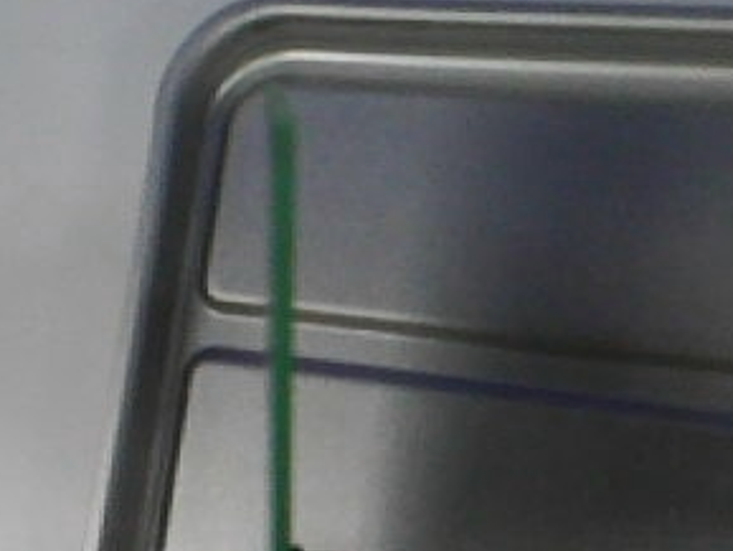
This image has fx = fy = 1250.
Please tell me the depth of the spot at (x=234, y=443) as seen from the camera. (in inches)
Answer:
~8 in
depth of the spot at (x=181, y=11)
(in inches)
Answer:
~8 in
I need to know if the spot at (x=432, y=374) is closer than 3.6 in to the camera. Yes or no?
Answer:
no
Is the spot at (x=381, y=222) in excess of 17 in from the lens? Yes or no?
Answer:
no
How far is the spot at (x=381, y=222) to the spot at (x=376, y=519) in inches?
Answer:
~2 in
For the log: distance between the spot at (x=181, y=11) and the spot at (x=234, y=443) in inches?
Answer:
~3 in
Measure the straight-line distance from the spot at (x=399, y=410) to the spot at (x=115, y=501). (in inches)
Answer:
~2 in
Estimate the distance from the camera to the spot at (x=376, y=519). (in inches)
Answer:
~7 in
